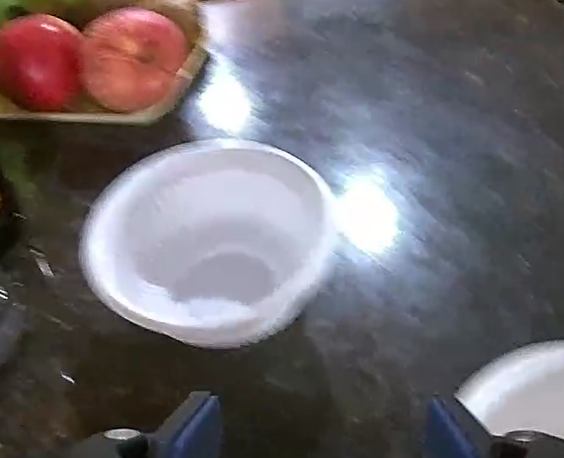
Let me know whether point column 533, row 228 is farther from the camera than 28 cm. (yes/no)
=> yes
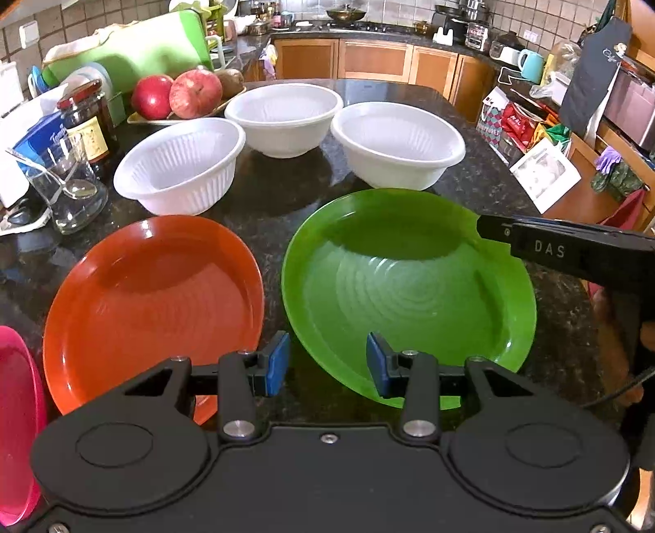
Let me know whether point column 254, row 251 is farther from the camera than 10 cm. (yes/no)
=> yes
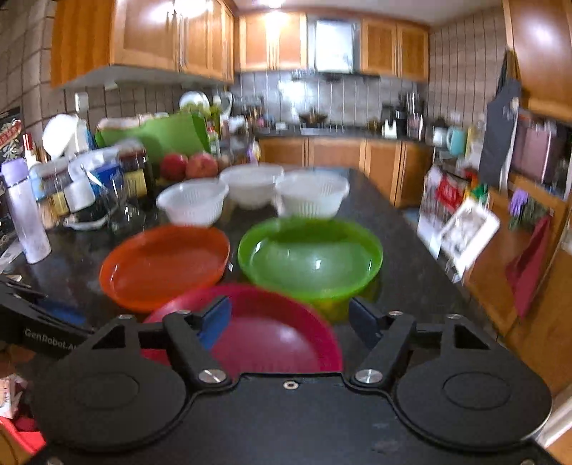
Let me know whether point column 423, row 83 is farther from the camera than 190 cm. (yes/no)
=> yes
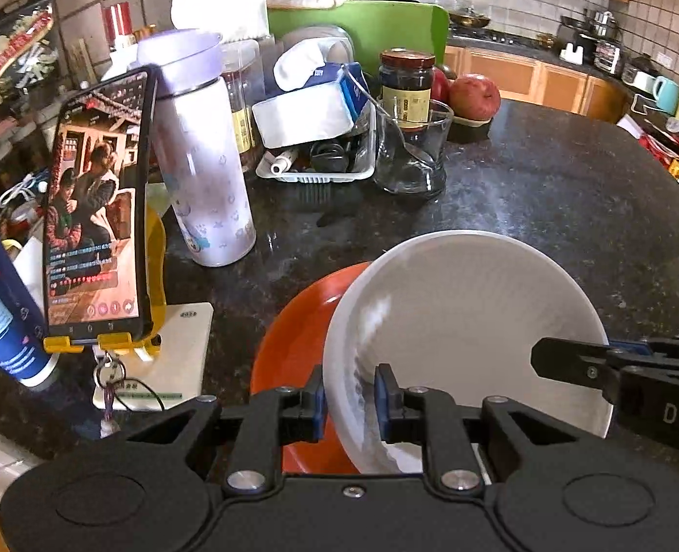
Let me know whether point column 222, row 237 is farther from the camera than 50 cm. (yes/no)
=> no
